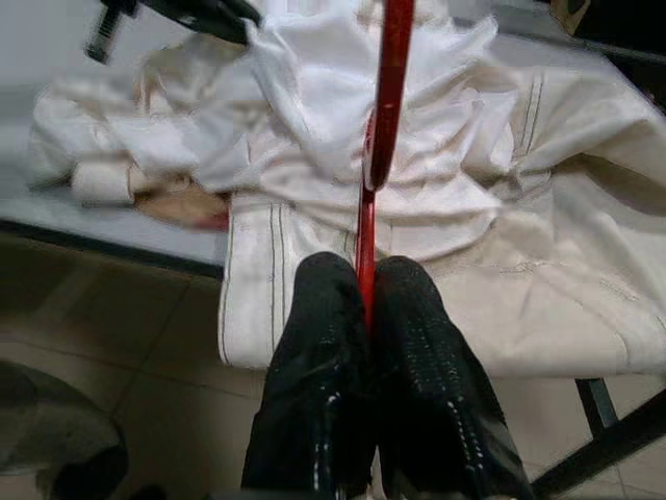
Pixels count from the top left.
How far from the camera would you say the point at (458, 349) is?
About 64 mm.
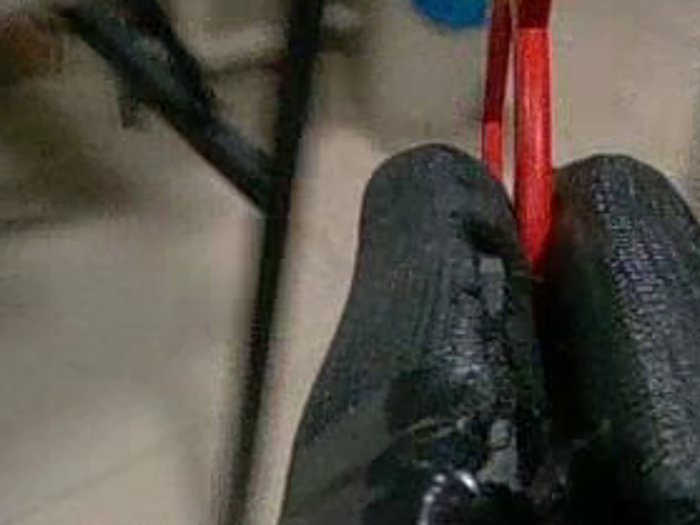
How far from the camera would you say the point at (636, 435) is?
About 61 mm.
